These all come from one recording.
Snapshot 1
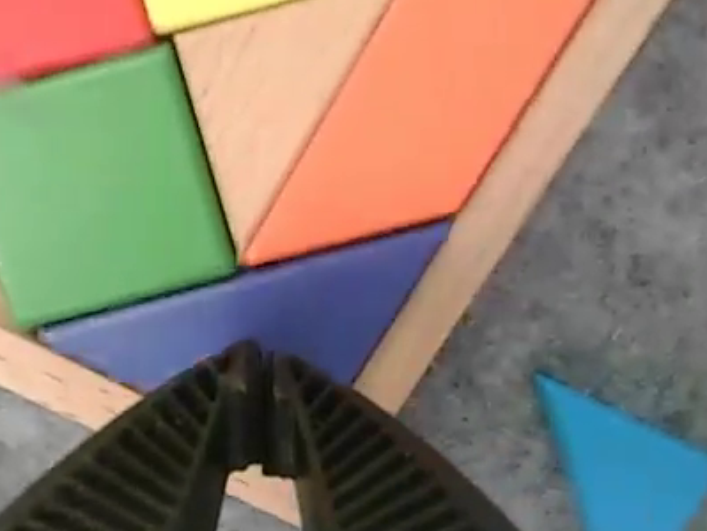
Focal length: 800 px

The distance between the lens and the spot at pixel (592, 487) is 13.9 cm.
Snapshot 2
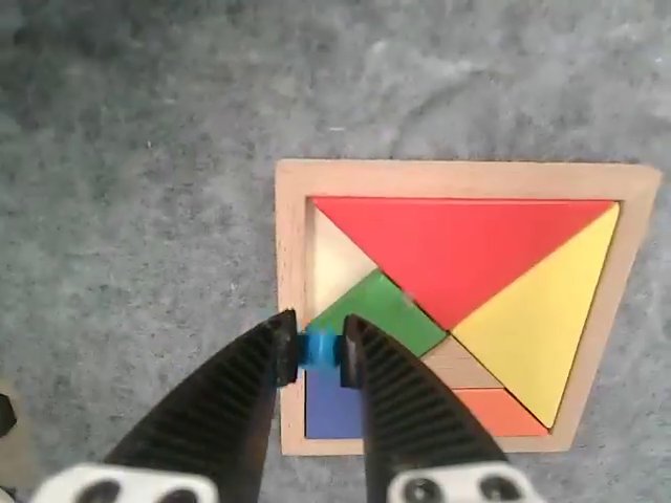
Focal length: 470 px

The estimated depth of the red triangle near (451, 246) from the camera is 15.4 cm.
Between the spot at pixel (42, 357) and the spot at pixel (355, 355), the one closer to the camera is the spot at pixel (355, 355).
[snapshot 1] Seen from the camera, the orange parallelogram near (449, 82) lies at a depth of 11.9 cm.
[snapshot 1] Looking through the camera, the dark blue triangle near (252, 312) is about 12.5 cm away.
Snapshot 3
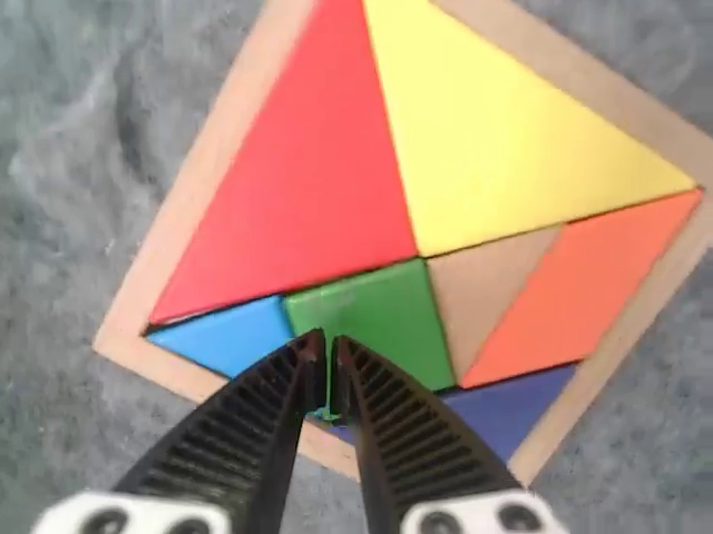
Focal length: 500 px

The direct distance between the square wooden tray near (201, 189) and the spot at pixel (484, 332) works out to 7.8 cm.
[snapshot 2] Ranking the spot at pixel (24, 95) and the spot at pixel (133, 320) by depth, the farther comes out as the spot at pixel (133, 320).
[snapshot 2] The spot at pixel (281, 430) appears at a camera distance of 18.6 cm.
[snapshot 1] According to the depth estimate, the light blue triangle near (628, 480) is 14.0 cm from the camera.
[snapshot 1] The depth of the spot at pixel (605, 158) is 13.5 cm.
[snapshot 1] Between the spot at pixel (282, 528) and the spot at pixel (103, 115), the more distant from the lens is the spot at pixel (282, 528).
